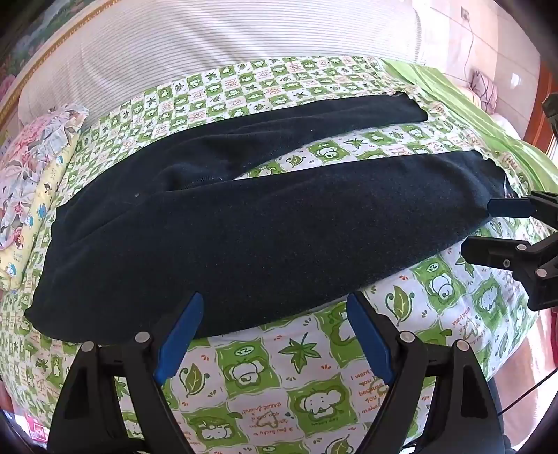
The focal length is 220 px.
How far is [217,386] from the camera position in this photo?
10.6 cm

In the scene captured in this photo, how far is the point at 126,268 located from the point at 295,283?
152 mm

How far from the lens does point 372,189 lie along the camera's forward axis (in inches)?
6.89

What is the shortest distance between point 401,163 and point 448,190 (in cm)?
5.9

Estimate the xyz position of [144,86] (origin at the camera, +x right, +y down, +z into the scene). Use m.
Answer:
(-0.344, -0.387, 0.385)

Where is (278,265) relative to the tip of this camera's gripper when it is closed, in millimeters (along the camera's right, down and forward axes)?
(3, -12, 19)

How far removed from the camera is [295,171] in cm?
20.6

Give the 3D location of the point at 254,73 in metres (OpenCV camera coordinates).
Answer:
(-0.050, -0.382, 0.408)

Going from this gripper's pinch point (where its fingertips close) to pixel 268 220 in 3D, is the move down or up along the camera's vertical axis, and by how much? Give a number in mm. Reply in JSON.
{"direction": "up", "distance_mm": 45}

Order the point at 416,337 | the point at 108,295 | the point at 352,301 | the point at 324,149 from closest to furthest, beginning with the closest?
1. the point at 416,337
2. the point at 352,301
3. the point at 108,295
4. the point at 324,149

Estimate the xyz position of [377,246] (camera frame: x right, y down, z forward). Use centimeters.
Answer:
(7.6, 1.0, 14.4)

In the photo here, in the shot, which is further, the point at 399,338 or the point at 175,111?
the point at 175,111

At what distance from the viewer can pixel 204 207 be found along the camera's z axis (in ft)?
0.62

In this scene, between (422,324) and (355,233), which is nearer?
(422,324)

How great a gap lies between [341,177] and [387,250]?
0.08 m

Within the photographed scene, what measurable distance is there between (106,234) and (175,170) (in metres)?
0.12

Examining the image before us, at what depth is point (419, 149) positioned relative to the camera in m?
0.21

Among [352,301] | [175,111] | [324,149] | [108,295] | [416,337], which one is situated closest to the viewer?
[416,337]

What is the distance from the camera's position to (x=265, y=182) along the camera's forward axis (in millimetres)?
199

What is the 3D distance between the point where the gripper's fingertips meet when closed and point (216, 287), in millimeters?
45

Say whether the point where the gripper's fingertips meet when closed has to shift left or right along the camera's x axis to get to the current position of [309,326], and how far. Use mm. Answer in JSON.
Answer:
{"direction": "right", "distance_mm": 23}

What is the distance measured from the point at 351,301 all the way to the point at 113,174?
37.0cm

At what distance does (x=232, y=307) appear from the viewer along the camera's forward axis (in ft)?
0.45

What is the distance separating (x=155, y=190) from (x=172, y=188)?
2.5 centimetres

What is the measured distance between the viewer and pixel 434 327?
10.2 centimetres

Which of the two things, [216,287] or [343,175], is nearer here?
[216,287]

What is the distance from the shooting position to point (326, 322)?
0.413 feet
